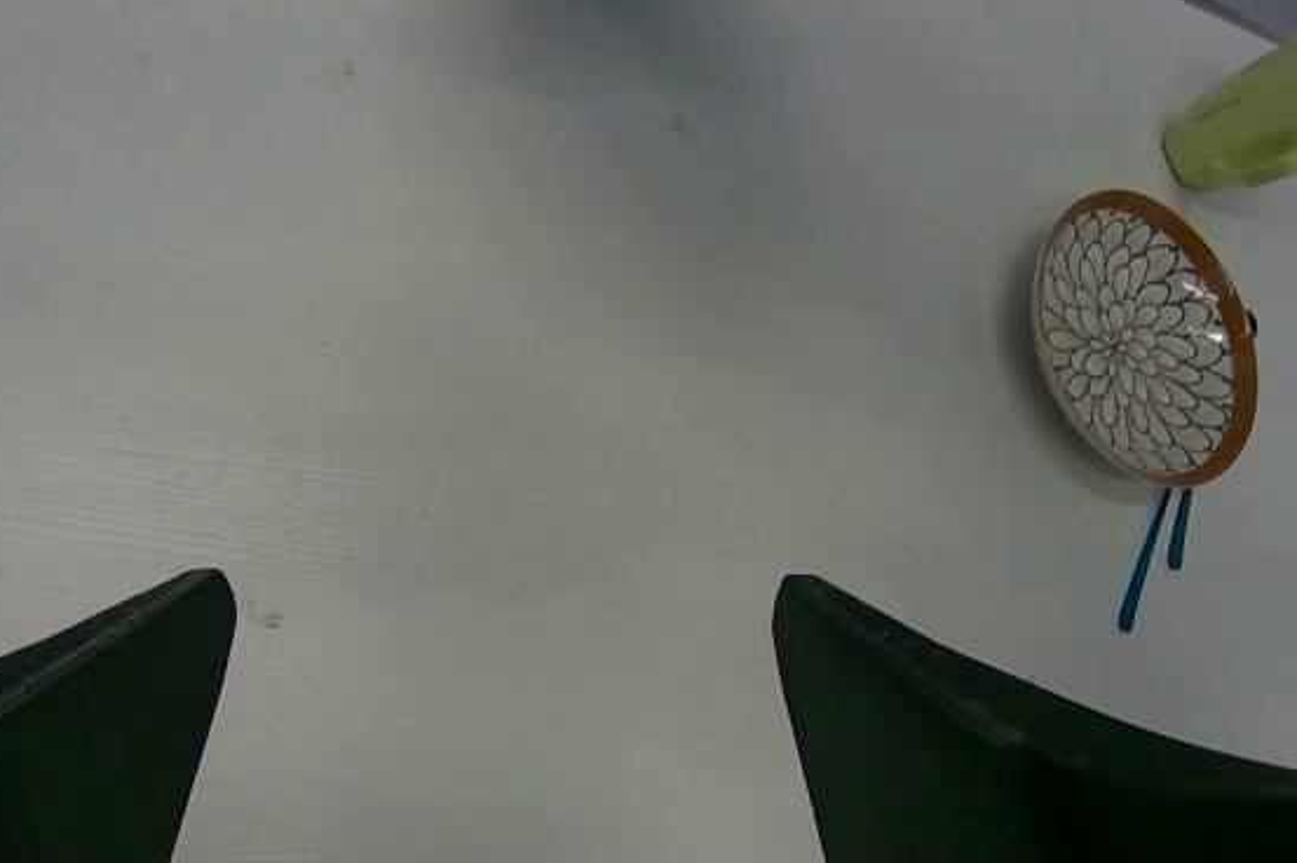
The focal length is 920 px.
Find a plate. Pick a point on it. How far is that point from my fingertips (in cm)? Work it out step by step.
Where the fingertips would meet: at (503, 589), depth ≈ 14.9 cm
Plate: at (1143, 327), depth ≈ 62.4 cm
Forward = object depth - fingertip depth = 62.4 - 14.9 = 47.5 cm
Right of the fingertips ≈ 42.3 cm
Down from the fingertips ≈ -12.5 cm
Total distance = sqrt(forward^2 + right^2 + down^2) = sqrt(47.5^2 + 42.3^2 + (-12.5)^2) = 64.8 cm
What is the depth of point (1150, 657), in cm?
58.1
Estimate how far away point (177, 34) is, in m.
0.423
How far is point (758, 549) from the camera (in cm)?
49.1
